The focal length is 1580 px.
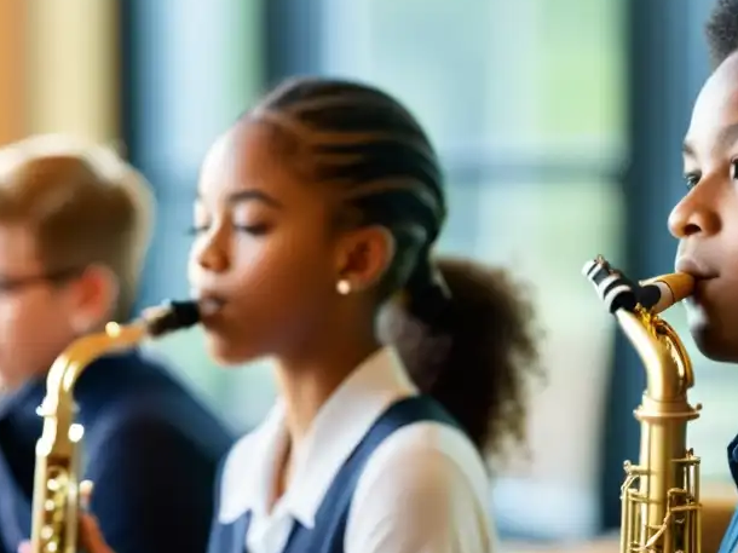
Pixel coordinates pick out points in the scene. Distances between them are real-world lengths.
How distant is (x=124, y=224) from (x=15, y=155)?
0.18 meters

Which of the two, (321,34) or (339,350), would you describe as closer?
(339,350)

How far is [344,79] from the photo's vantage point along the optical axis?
1.63m

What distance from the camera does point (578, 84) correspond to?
328 centimetres

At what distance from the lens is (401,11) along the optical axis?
3.88m

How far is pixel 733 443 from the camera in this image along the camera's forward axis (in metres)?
1.17

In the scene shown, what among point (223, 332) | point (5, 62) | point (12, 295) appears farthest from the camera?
point (5, 62)

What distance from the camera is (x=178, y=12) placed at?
436 cm

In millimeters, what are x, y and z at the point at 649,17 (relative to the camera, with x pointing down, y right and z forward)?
(-496, 536, 3022)

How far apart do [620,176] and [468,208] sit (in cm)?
54

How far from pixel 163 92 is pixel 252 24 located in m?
0.33

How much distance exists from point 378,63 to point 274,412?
231 centimetres

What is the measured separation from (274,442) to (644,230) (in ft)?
5.08

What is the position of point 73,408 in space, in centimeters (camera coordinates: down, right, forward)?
(15, -33, 175)

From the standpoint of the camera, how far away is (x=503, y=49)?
11.7ft

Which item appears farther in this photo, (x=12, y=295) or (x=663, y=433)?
(x=12, y=295)

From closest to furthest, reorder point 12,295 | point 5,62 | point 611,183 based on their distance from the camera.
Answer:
point 12,295 < point 611,183 < point 5,62

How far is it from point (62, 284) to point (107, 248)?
88 mm

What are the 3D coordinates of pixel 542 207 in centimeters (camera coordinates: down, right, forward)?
(-15, 37, 339)

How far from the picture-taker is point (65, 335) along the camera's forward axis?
7.12 ft

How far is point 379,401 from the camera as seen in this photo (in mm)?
1540

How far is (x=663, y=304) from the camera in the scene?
1080 mm

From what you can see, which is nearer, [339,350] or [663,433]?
[663,433]
